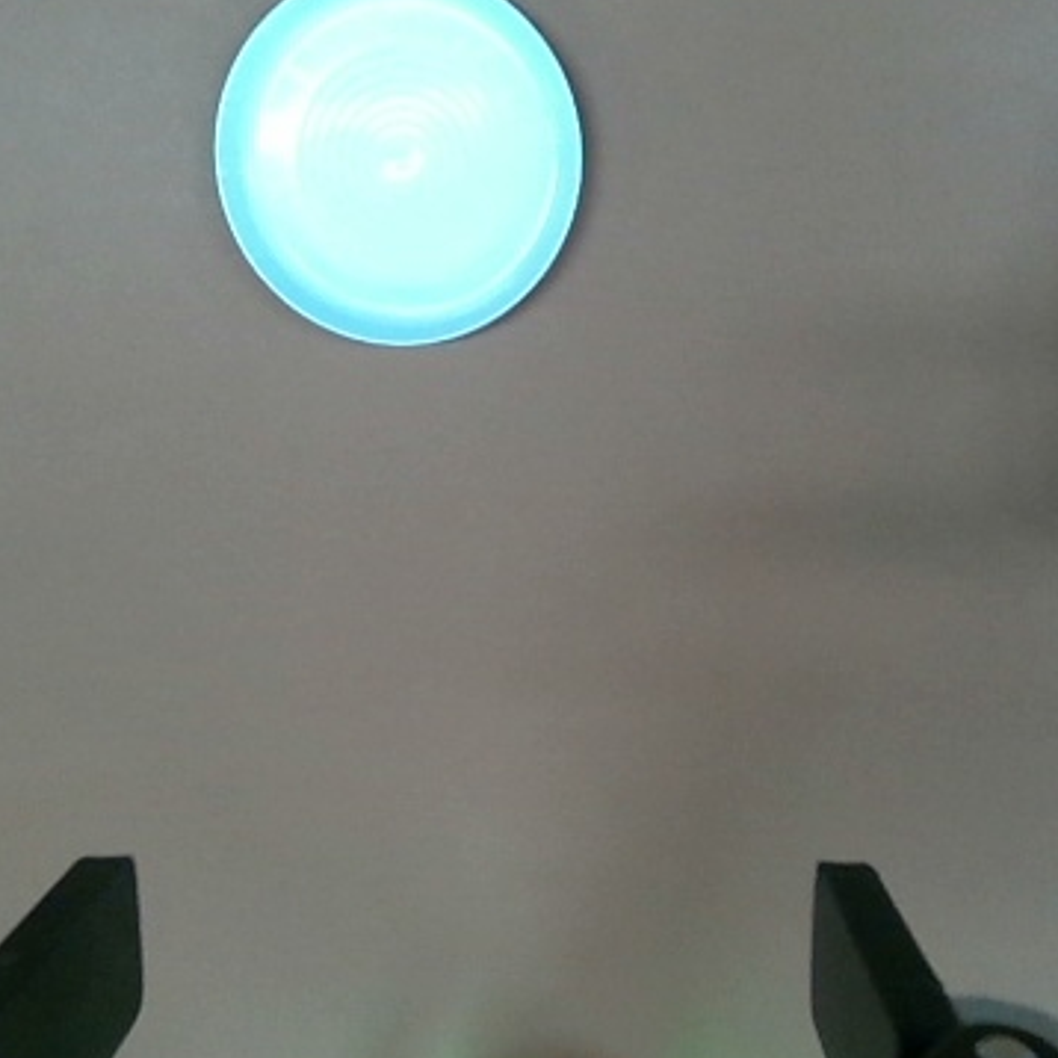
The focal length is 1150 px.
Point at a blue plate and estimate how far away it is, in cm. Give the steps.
Pixel: (397, 119)
Edge pixels: (217, 153), (580, 153)
Span in the image = 580 - 217 = 363 px
True span ≈ 18.2 cm
Distance from the camera = focal length · true span / span in the image = 1150 · 18.2 / 363 = 57.7 cm
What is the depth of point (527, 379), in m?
0.611
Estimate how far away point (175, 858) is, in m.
0.700
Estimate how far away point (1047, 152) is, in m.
0.568
